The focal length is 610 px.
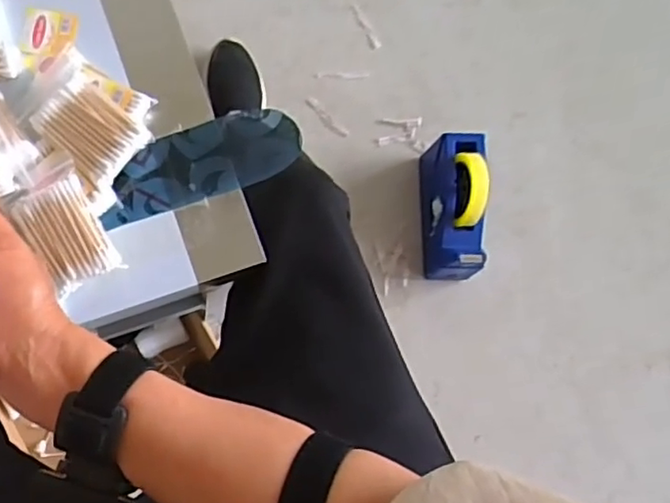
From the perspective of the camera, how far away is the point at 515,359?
96.4 cm

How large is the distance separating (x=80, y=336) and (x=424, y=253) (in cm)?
73.0

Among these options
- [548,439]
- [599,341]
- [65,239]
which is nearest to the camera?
[65,239]

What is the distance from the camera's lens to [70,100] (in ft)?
1.49

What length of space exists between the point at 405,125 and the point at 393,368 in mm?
643

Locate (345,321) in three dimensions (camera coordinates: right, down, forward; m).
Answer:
(0.007, 0.055, 0.481)

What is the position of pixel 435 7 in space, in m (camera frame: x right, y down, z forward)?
(0.150, -0.383, 1.089)

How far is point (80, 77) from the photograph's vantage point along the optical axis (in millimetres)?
465

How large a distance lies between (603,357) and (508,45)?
531 mm

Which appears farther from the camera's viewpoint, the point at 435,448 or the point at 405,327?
the point at 405,327

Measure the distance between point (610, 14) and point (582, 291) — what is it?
0.65 m

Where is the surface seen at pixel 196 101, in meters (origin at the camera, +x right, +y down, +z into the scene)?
(-0.116, -0.121, 0.509)

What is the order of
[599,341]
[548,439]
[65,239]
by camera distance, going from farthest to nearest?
[599,341] > [548,439] > [65,239]

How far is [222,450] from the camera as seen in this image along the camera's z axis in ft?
0.92

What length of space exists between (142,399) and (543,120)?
0.96 meters

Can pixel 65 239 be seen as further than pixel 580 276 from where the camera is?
No

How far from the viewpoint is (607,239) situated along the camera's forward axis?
1052mm

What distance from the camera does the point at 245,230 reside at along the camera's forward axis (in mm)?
494

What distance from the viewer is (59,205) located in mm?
431

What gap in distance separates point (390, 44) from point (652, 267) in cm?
55.2

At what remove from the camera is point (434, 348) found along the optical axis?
0.95 meters

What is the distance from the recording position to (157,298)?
1.541 ft

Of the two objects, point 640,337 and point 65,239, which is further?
point 640,337
